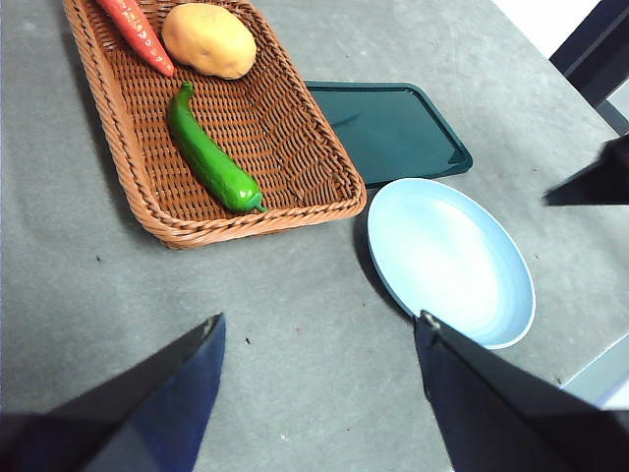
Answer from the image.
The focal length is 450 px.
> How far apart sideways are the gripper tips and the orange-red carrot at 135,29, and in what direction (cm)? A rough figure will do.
17 centimetres to the left
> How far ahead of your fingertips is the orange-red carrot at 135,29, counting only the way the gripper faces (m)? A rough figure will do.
around 0.32 metres
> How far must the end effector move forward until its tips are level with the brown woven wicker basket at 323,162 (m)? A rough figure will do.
around 0.29 metres
